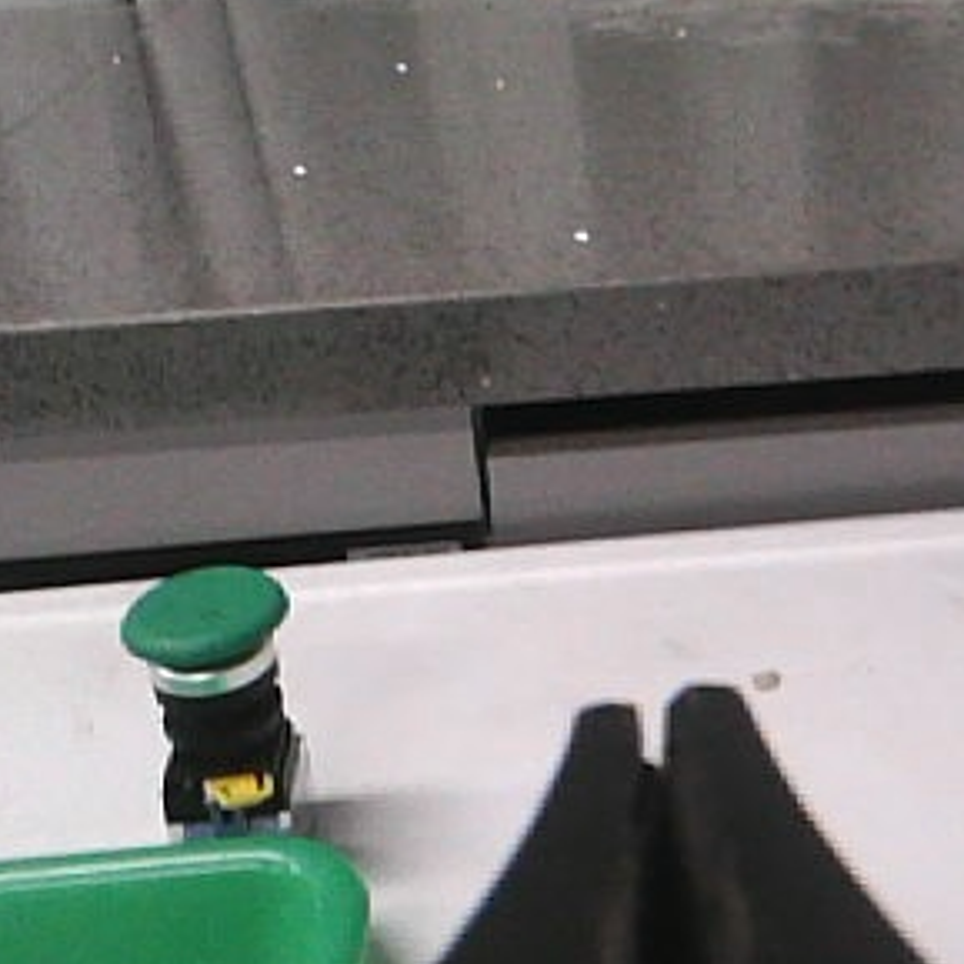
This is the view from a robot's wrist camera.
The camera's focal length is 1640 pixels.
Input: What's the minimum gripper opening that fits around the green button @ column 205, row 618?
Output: 1.5 in
